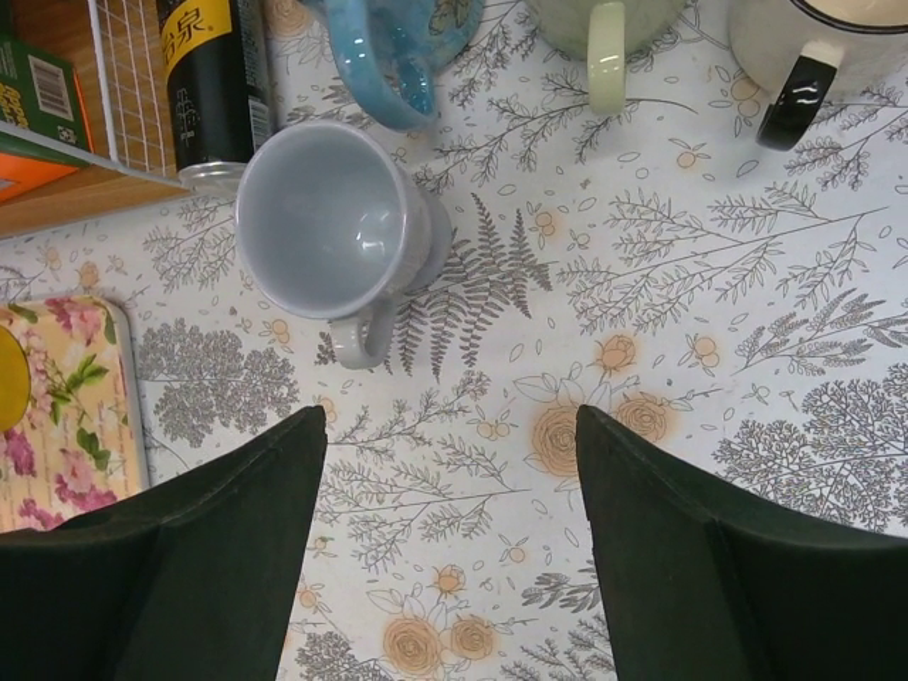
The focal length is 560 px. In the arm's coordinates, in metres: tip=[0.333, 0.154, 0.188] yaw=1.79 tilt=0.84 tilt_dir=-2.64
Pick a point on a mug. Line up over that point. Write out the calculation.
Mug: at (338, 234)
Where the gripper would land: (546, 359)
Gap right in the image ≈ -0.113 m
Gap up in the image ≈ 0.070 m
Image right, in the arm's axes = (cos(yaw), sin(yaw)) = (cos(1.79), sin(1.79)) = (-0.217, 0.976)
Image up, in the arm's axes = (-sin(yaw), cos(yaw)) = (-0.976, -0.217)
Move = gap right × image right + gap up × image up = -0.113 × (-0.217, 0.976) + 0.070 × (-0.976, -0.217) = (-0.044, -0.125) m
Goal = tip + move = (0.333, 0.154) + (-0.044, -0.125) = (0.289, 0.029) m
Length of the move = √((-0.044)² + (-0.125)²) = 0.133 m
Lined up before moving (within 0.02 m)? 0.133 ≥ 0.02, so no
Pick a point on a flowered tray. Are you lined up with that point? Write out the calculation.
Flowered tray: at (71, 447)
Where the gripper would land: (546, 359)
Gap right in the image ≈ -0.355 m
Gap up in the image ≈ -0.077 m
Image right, in the arm's axes = (cos(yaw), sin(yaw)) = (cos(1.79), sin(1.79)) = (-0.217, 0.976)
Image up, in the arm's axes = (-sin(yaw), cos(yaw)) = (-0.976, -0.217)
Move = gap right × image right + gap up × image up = -0.355 × (-0.217, 0.976) + (-0.077) × (-0.976, -0.217) = (0.152, -0.330) m
Goal = tip + move = (0.333, 0.154) + (0.152, -0.330) = (0.485, -0.176) m
Length of the move = √(0.152² + (-0.330)²) = 0.363 m
Lined up (within 0.02 m)? 0.363 ≥ 0.02, so no
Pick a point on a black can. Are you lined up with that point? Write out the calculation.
Black can: at (213, 39)
Where the gripper would land: (546, 359)
Gap right in the image ≈ -0.173 m
Gap up in the image ≈ 0.175 m
Image right, in the arm's axes = (cos(yaw), sin(yaw)) = (cos(1.79), sin(1.79)) = (-0.217, 0.976)
Image up, in the arm's axes = (-sin(yaw), cos(yaw)) = (-0.976, -0.217)
Move = gap right × image right + gap up × image up = -0.173 × (-0.217, 0.976) + 0.175 × (-0.976, -0.217) = (-0.133, -0.207) m
Goal = tip + move = (0.333, 0.154) + (-0.133, -0.207) = (0.200, -0.053) m
Length of the move = √((-0.133)² + (-0.207)²) = 0.246 m
Lined up (within 0.02 m)? 0.246 ≥ 0.02, so no
